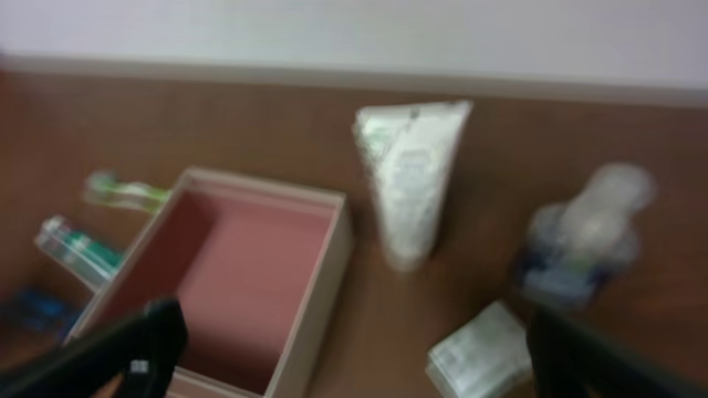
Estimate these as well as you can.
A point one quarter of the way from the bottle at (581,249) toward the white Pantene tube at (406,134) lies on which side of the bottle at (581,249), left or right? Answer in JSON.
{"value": "left"}
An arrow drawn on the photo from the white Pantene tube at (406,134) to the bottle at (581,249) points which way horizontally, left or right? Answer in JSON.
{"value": "right"}
